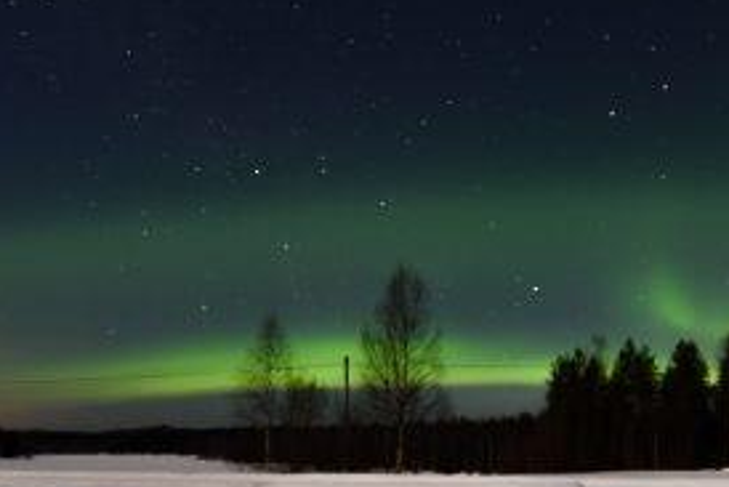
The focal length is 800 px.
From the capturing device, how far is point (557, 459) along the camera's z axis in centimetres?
6758

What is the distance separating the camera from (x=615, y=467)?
65148 millimetres

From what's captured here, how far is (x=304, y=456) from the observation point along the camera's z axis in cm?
6033

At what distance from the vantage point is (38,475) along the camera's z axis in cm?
3579

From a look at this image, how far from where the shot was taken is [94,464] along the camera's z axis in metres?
58.8

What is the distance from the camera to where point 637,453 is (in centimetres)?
6528

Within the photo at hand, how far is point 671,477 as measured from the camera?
97.9 ft

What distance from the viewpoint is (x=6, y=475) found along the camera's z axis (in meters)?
35.6

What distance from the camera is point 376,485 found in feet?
84.9
